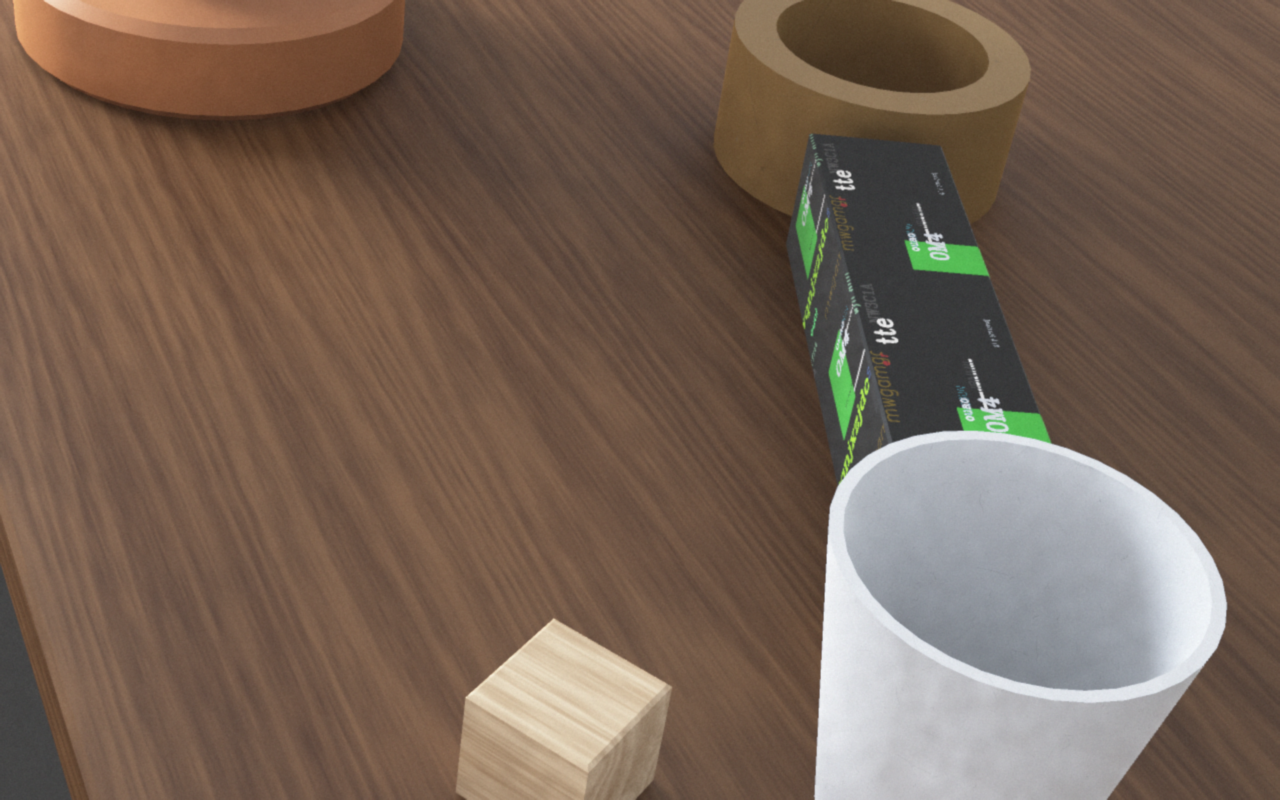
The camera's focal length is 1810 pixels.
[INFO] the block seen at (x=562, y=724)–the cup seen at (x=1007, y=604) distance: 11 cm.
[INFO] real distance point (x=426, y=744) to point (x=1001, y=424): 17 cm.
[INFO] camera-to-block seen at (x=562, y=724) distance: 38 cm.
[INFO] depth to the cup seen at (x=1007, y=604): 42 cm.
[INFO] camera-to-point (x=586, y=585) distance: 46 cm.
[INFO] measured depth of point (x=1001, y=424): 47 cm.
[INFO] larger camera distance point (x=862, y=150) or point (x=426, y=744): Point (x=862, y=150).
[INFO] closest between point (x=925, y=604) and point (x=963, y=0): Point (x=925, y=604).
